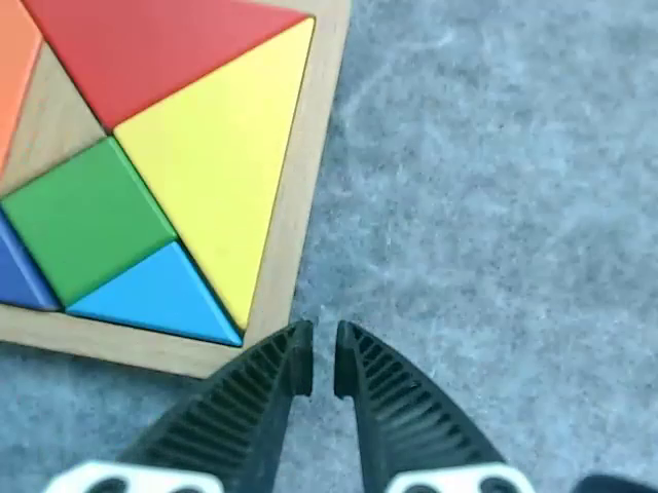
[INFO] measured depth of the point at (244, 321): 12.4 centimetres
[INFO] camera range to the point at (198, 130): 13.1 centimetres
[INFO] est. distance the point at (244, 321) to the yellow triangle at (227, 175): 4.1 centimetres
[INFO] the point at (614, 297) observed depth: 13.9 centimetres
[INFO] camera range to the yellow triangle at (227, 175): 13.0 centimetres
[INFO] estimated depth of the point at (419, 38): 14.9 centimetres
